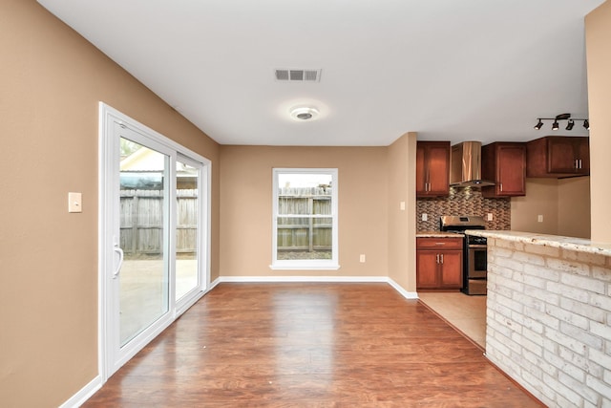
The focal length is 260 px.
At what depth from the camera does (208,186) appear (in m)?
3.98

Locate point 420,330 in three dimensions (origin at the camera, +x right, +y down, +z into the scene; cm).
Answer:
(124, 136, 276)

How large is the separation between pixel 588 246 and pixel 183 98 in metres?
3.24

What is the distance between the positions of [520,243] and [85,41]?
134 inches

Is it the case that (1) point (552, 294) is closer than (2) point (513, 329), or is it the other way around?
(1) point (552, 294)

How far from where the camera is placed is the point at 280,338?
2559 mm

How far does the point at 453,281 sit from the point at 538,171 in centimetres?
234

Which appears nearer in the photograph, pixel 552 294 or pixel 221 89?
pixel 552 294

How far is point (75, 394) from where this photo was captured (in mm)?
1657

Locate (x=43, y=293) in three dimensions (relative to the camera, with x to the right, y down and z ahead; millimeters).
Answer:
(-1497, 513, 1457)

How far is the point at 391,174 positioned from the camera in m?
4.39

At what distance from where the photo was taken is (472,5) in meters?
1.40

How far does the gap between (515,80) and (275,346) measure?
3.22 metres

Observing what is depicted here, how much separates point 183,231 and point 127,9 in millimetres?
2674

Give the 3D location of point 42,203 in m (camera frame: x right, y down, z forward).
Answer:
(-1.50, -0.01, 1.46)

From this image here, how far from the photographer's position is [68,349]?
1.60 meters

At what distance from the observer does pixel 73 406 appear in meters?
1.63

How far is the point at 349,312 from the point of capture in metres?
3.18

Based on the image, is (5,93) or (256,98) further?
(256,98)

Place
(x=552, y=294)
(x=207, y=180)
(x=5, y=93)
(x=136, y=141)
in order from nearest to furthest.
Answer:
(x=5, y=93) → (x=552, y=294) → (x=136, y=141) → (x=207, y=180)

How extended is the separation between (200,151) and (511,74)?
359 cm

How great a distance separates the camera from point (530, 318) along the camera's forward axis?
5.88 feet

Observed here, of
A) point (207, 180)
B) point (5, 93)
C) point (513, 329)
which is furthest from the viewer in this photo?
point (207, 180)
